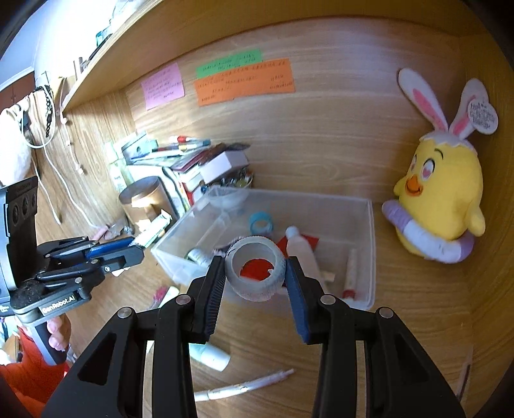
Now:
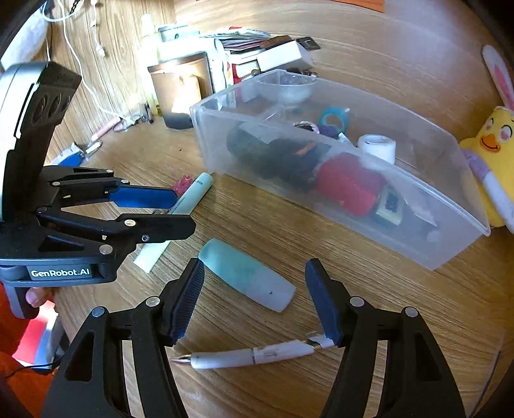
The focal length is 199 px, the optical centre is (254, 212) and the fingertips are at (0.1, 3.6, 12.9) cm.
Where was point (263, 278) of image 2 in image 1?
[208, 351]
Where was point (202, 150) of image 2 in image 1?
[168, 272]
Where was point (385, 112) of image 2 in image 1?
[301, 204]
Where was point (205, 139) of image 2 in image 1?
[168, 267]
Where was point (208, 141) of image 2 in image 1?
[171, 266]
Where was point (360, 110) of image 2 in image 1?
[283, 206]
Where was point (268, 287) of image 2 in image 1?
[212, 357]
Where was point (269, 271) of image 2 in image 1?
[213, 348]
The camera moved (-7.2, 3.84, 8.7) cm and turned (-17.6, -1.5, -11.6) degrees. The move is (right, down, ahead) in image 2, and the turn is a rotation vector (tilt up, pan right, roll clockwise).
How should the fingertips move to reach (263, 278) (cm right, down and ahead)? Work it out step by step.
Match in image 1: (208, 351)
Lens distortion: too large to triangulate
Depth by eye ≈ 12.1 cm
Right of the camera = (x - centre x) × depth / focal length = (263 - 254) × 12.1 / 199 = 0.5 cm
Down from the camera = (y - centre y) × depth / focal length = (278 - 212) × 12.1 / 199 = 4.0 cm
Offset = (right, down, depth) - fingertips = (0.5, 4.0, 12.1) - (0.1, 3.6, 12.9) = (0.4, 0.4, -0.8) cm
Would the fingertips close on that exact spot? yes
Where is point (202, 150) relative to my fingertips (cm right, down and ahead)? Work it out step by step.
Match in image 1: (168, 272)
Lens distortion: too large to triangulate
Depth by eye ≈ 18.0 cm
Right of the camera ≈ -5.0 cm
Down from the camera ≈ -5.9 cm
Offset = (right, down, depth) - fingertips = (-5.0, -5.9, 18.0) - (0.1, 3.6, 12.9) = (-5.1, -9.5, 5.1) cm
Would the fingertips close on that exact spot? no
